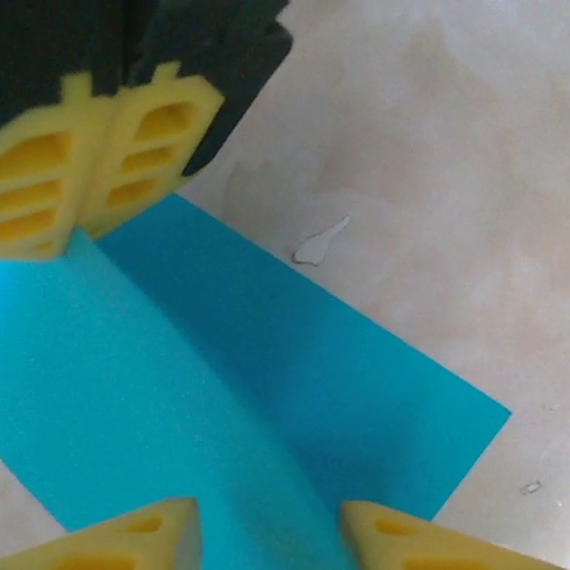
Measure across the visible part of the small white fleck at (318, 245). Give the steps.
True span ≈ 1.5 cm
Edge pixels: (302, 263), (344, 216)
Span in the image = √((344 − 302)² + (263 − 216)²) = 63 px
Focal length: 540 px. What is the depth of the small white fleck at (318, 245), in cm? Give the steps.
Depth = focal length × true span / span in the image = 540 × 1.5 / 63 = 12.9 cm
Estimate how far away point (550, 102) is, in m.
0.110
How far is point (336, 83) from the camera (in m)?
0.128
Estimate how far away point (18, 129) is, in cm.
6.0
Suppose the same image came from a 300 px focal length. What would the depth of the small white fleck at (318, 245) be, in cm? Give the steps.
Depth = focal length × true span / span in the image = 300 × 1.5 / 63 = 7.1 cm
